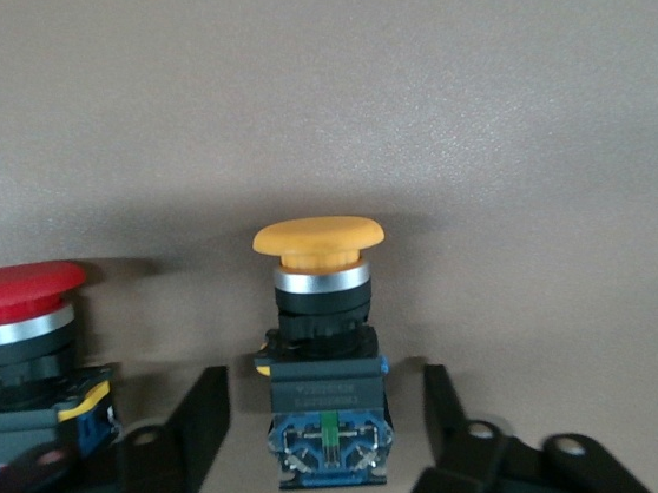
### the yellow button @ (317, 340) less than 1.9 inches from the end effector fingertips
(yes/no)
yes

